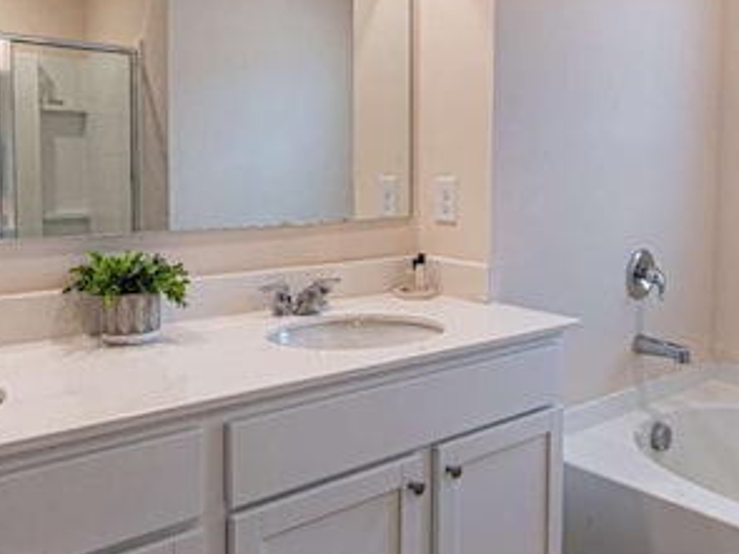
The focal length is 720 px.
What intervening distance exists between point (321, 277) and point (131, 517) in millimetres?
930

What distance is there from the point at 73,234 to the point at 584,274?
4.81 feet

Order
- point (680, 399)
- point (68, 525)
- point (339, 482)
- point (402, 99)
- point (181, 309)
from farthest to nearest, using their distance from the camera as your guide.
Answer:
point (680, 399) > point (402, 99) > point (181, 309) > point (339, 482) > point (68, 525)

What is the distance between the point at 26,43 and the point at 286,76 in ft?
2.15

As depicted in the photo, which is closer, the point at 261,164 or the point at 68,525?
the point at 68,525

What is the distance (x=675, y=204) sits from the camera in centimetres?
252

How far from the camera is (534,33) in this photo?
1.97m

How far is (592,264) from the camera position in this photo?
224cm

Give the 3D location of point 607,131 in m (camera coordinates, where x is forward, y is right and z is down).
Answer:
(2.22, 0.75, -0.46)

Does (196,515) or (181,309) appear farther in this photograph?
(181,309)

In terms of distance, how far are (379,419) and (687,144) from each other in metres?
1.76

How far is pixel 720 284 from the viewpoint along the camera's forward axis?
2719 mm

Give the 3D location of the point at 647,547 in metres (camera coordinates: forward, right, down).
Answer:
(1.90, 0.72, 0.69)

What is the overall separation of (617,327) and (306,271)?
1.09 metres

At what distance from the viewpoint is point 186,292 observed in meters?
1.66

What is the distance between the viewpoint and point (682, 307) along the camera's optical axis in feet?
8.58

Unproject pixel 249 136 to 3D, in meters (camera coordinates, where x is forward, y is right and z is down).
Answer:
(1.84, -0.31, -0.37)

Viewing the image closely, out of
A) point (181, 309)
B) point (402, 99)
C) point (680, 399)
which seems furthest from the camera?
point (680, 399)

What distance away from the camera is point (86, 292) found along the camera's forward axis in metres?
1.50

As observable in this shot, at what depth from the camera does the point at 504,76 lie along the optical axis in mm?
1911

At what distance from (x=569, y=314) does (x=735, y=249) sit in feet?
3.01

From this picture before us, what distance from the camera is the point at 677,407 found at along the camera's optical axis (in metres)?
2.47

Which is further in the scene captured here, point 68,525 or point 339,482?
point 339,482
